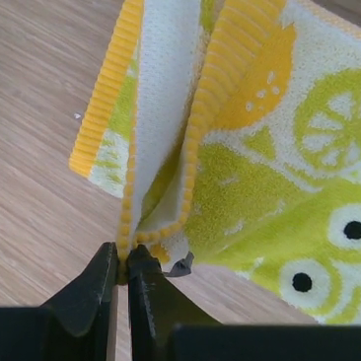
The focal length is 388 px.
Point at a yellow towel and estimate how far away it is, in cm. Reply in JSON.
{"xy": [277, 166], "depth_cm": 18.4}
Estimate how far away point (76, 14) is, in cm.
22.4
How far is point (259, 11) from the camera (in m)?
0.17
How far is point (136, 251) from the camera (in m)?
0.13
